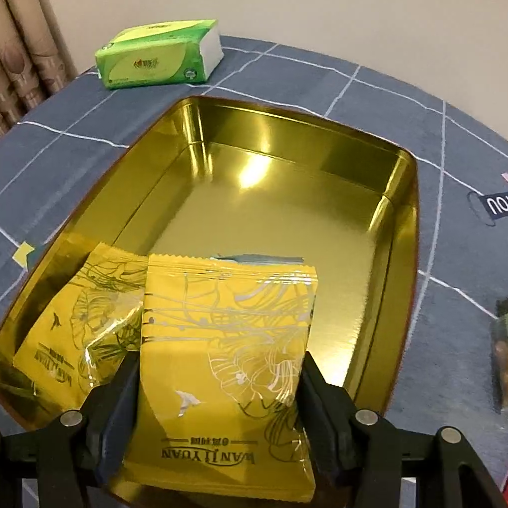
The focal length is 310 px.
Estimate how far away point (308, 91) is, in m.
0.283
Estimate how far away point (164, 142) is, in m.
0.209
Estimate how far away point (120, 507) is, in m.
0.127
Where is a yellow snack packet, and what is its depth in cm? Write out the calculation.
Position in the image: (225, 365)
Endpoints: (139, 370), (298, 383)
Apparent span = sqrt((298 - 139)^2 + (383 - 370)^2) = 160 px
Real span: about 5.6 cm
Depth = focal length * real span / apparent span = 310 * 5.6 / 160 = 10.8 cm
